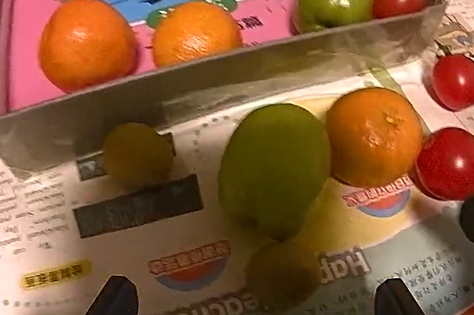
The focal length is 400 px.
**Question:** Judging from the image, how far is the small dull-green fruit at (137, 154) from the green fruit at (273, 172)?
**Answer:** about 5.3 centimeters

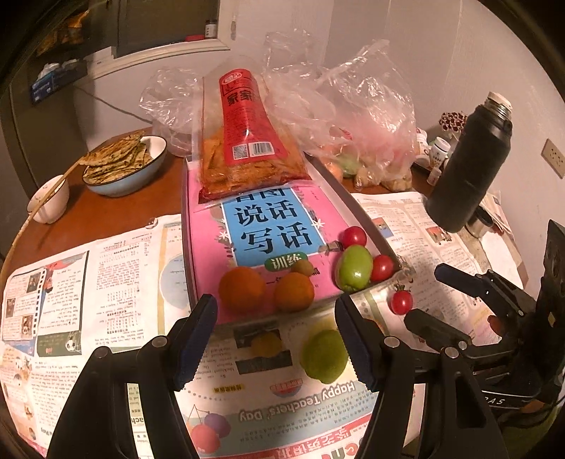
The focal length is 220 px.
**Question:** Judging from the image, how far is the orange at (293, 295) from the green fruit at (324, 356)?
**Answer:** about 6.1 centimeters

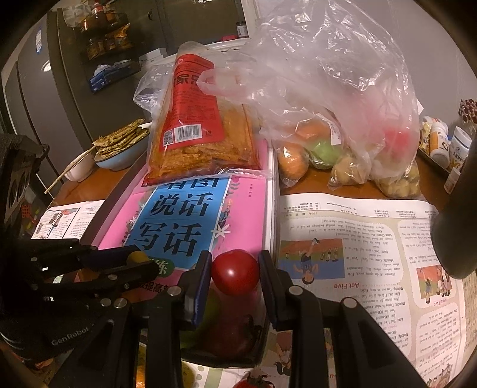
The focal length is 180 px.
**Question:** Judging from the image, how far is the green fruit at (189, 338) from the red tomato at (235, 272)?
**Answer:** about 5.4 centimeters

